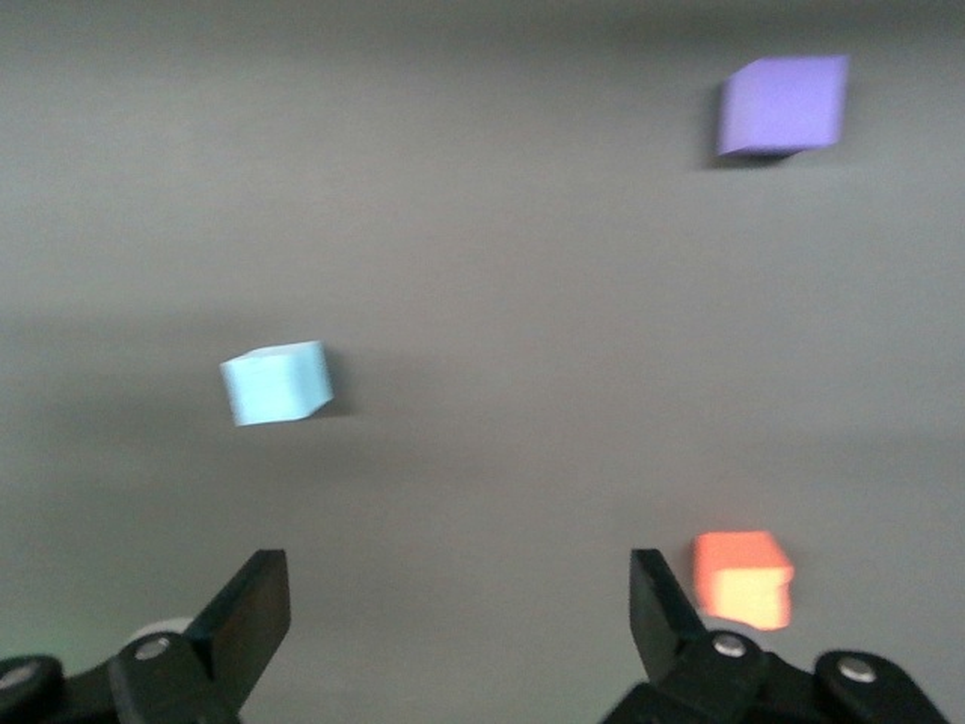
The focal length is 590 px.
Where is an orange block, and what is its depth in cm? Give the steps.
Position in the image: (742, 569)
Edge pixels: (744, 531), (744, 622)
Span in pixels = 622 - 531 = 91 px
Physical span: about 8.1 cm
Depth = focal length * physical span / span in pixels = 590 * 8.1 / 91 = 52.5 cm
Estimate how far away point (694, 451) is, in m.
0.547
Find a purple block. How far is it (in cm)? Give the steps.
Position in the image: (781, 109)
Edge pixels: (783, 58), (783, 154)
Span in pixels = 154 - 58 = 96 px
Physical span: about 6.6 cm
Depth = focal length * physical span / span in pixels = 590 * 6.6 / 96 = 40.6 cm
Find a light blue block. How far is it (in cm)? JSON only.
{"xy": [279, 383], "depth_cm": 49.7}
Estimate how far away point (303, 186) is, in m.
0.515
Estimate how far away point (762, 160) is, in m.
0.480
